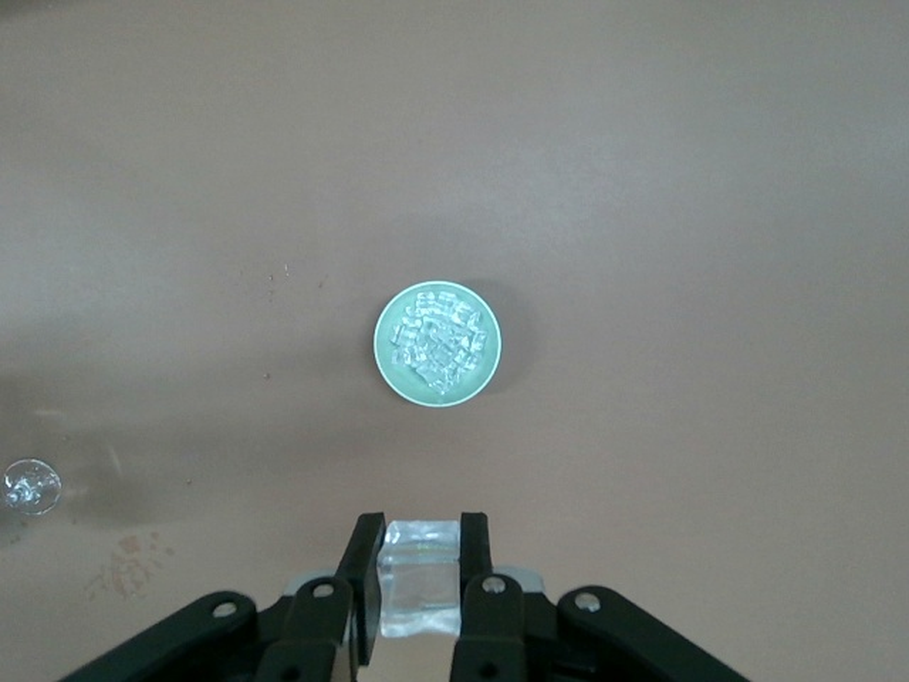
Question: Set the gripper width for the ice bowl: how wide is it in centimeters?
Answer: 13.5

